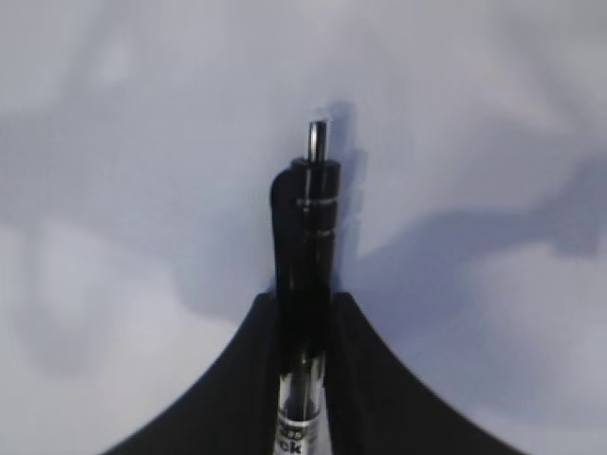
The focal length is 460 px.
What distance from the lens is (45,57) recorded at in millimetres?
113

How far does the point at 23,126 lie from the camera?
0.389ft

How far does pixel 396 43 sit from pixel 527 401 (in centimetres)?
10.1

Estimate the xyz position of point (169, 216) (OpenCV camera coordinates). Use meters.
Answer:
(-0.036, 0.002, 0.122)

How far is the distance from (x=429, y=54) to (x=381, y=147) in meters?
0.023

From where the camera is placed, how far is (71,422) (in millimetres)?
144

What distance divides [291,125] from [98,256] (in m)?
0.064

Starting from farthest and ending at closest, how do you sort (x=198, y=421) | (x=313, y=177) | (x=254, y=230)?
(x=254, y=230) > (x=313, y=177) > (x=198, y=421)

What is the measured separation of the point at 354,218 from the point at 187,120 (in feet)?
0.157

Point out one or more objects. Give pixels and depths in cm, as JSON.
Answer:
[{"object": "pen", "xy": [311, 213], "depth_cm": 10.1}]

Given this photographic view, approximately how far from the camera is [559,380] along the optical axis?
0.125 meters

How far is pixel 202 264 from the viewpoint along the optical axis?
0.125 meters

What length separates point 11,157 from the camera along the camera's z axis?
12.1cm

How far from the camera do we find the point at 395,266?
120 millimetres

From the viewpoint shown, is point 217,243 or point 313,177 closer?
point 313,177

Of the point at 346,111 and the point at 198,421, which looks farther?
the point at 346,111

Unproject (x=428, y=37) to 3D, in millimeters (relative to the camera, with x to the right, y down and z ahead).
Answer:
(27, -38, 104)

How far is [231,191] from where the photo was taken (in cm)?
11.8
